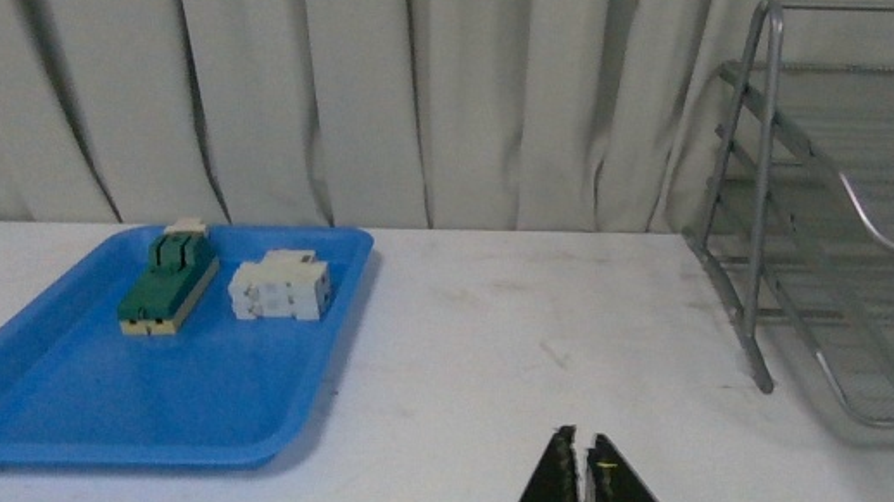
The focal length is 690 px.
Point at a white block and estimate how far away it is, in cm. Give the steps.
Pixel: (280, 287)
Edge pixels: (228, 284), (330, 284)
Span in pixels = 330 − 228 = 102 px
Actual span ≈ 8.6 cm
Distance = focal length × actual span / span in pixels = 690 × 8.6 / 102 = 58.2 cm
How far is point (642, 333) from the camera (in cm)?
59.1
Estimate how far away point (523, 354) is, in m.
0.561
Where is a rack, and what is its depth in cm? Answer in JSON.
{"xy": [887, 235], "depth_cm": 39.4}
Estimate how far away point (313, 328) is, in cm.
58.2
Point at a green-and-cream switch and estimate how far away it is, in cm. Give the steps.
Pixel: (168, 278)
Edge pixels: (147, 268), (199, 301)
Span in pixels = √((199 − 147)² + (301 − 268)²) = 62 px
Actual span ≈ 5.6 cm
Distance = focal length × actual span / span in pixels = 690 × 5.6 / 62 = 62.3 cm
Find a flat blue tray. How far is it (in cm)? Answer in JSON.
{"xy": [145, 364], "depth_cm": 53.9}
